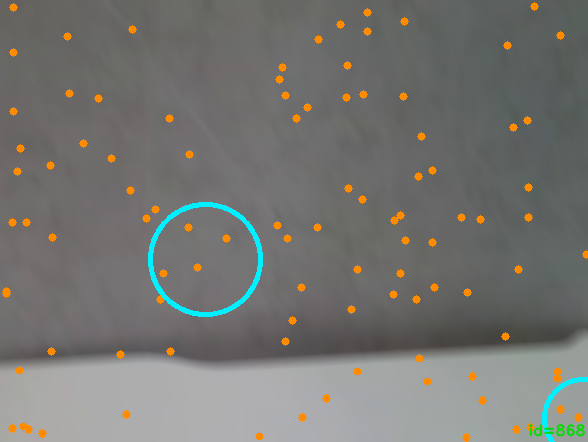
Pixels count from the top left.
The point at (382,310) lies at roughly 60 cm from the camera.
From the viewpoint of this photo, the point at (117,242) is 51 cm away.
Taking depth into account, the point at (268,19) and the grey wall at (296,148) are 10 cm apart.
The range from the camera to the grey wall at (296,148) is 53 cm.
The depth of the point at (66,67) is 47 cm.
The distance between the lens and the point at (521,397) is 51 cm.
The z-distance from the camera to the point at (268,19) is 50 cm.
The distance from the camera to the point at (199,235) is 53 cm.
